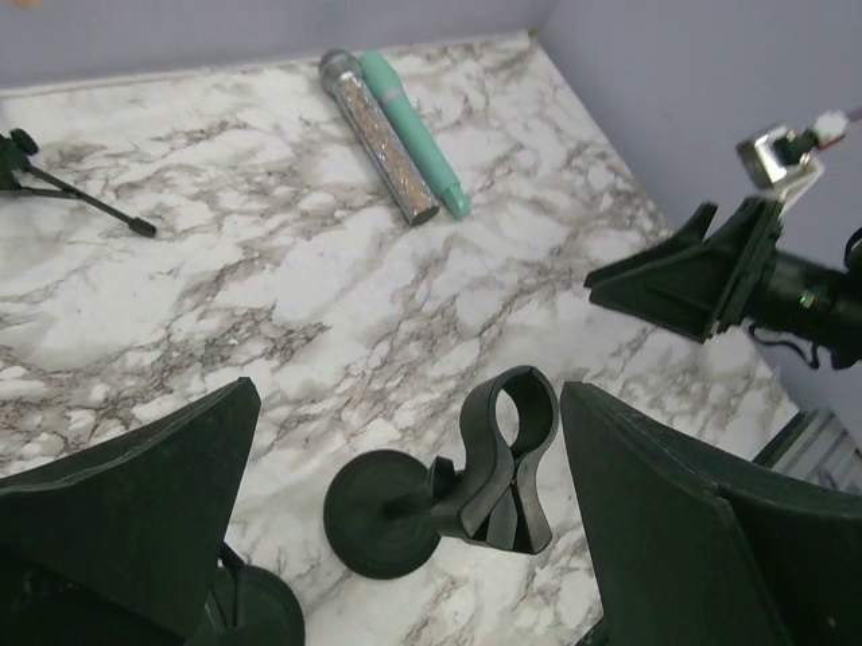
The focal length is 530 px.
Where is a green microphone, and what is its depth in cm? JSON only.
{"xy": [381, 80], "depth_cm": 63.2}
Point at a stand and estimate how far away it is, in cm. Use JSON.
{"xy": [391, 508], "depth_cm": 45.5}
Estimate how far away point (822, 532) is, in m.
0.050
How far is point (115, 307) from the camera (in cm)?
45.3
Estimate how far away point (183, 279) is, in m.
0.486
